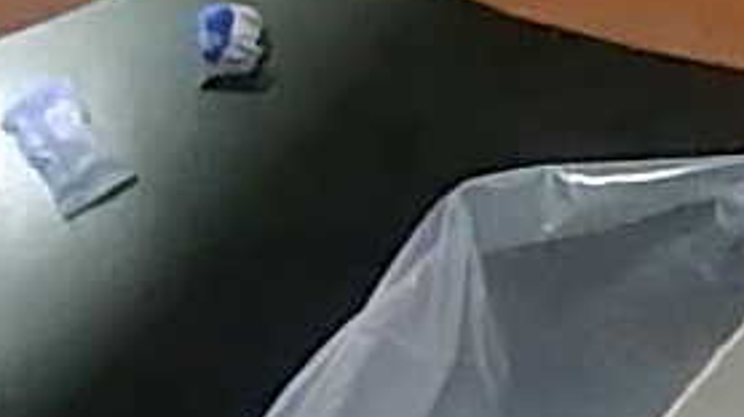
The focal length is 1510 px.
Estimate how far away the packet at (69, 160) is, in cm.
159.8
